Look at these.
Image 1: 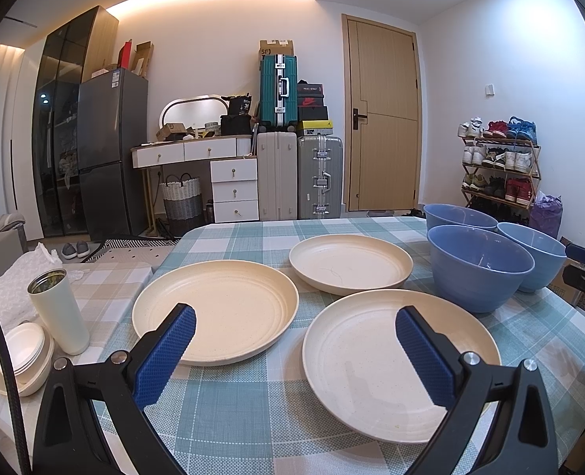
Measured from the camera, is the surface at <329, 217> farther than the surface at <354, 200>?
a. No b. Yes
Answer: a. No
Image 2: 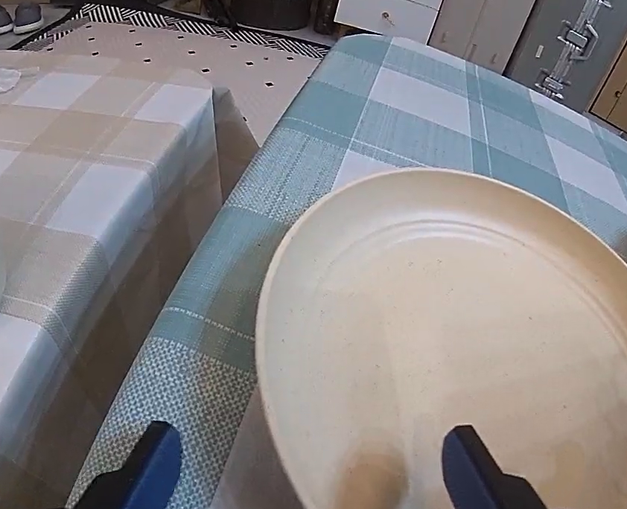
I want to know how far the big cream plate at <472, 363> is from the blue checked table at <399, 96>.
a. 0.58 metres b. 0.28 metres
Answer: b. 0.28 metres
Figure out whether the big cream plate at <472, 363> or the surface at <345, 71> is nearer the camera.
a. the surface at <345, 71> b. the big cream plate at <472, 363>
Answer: b. the big cream plate at <472, 363>
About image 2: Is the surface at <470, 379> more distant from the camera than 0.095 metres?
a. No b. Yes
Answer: b. Yes
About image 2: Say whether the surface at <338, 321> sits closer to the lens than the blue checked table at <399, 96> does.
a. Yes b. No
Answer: a. Yes
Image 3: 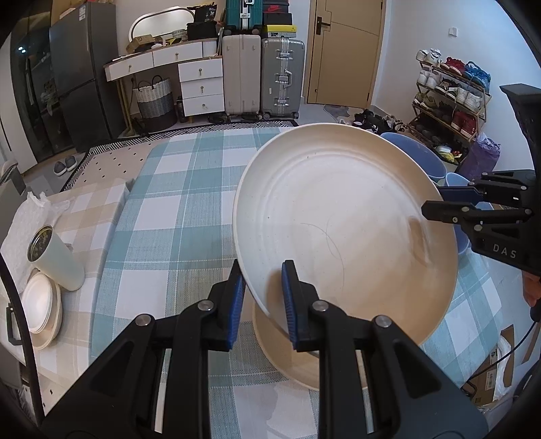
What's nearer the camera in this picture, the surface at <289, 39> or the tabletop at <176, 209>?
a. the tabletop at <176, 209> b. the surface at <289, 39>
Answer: a. the tabletop at <176, 209>
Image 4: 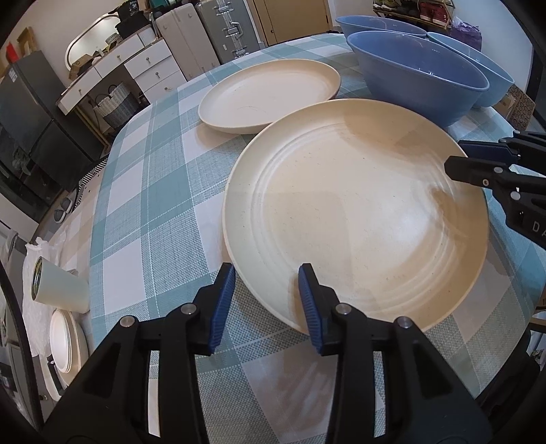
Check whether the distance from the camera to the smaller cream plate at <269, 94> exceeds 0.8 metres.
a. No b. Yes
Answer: a. No
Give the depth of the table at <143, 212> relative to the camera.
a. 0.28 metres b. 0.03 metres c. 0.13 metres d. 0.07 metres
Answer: a. 0.28 metres
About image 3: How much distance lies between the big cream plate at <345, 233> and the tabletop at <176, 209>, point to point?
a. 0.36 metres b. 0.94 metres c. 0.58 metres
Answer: a. 0.36 metres
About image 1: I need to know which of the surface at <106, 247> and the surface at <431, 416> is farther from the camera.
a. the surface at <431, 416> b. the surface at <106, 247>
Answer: b. the surface at <106, 247>
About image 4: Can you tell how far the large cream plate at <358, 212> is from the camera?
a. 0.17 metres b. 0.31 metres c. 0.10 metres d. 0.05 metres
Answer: a. 0.17 metres
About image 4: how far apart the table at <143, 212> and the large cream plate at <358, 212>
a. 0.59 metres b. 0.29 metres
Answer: b. 0.29 metres
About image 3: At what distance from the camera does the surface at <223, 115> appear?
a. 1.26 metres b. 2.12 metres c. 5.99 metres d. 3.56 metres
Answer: b. 2.12 metres
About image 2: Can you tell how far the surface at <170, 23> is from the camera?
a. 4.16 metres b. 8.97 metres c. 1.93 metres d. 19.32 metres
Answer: c. 1.93 metres
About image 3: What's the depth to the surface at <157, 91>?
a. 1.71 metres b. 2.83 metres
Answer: a. 1.71 metres
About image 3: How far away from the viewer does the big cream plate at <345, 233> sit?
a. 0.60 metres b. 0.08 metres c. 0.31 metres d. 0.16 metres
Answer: d. 0.16 metres
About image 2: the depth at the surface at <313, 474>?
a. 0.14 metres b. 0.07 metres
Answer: a. 0.14 metres
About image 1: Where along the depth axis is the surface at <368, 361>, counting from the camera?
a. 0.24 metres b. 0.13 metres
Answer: a. 0.24 metres
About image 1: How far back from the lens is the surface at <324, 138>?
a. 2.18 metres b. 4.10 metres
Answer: a. 2.18 metres
